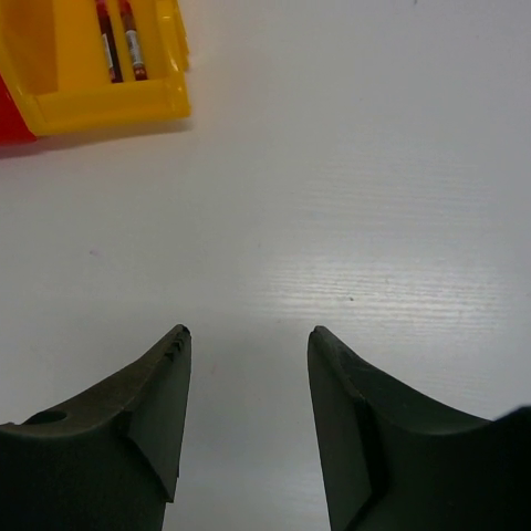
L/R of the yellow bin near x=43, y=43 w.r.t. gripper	Left.
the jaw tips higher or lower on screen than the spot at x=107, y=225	Lower.
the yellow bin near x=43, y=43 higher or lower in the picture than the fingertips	Higher.
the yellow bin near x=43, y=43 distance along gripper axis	26.6 centimeters.
